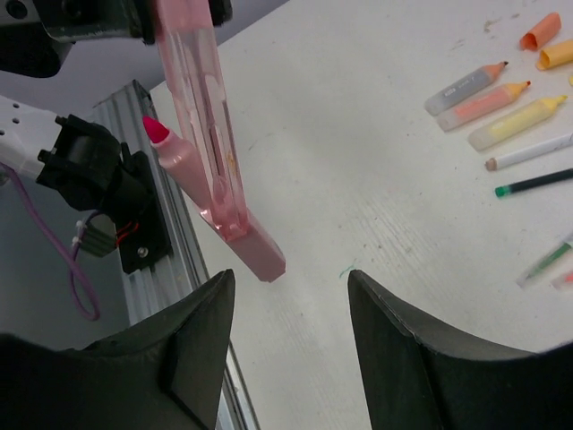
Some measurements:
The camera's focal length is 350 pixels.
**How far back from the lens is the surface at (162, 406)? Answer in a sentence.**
The surface at (162, 406) appears at a camera distance of 6.7 centimetres.

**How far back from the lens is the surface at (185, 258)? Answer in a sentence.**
The surface at (185, 258) appears at a camera distance of 43.9 centimetres.

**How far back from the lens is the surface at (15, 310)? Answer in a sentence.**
The surface at (15, 310) appears at a camera distance of 49.6 centimetres.

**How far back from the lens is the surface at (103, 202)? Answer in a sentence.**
The surface at (103, 202) appears at a camera distance of 42.8 centimetres.

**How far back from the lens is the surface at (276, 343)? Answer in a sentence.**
The surface at (276, 343) appears at a camera distance of 35.9 centimetres.

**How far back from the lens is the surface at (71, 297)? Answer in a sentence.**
The surface at (71, 297) appears at a camera distance of 47.2 centimetres.

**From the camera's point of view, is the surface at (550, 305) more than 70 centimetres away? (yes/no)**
no

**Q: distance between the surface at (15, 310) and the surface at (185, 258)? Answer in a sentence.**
The surface at (185, 258) lies at a distance from the surface at (15, 310) of about 28.0 centimetres.

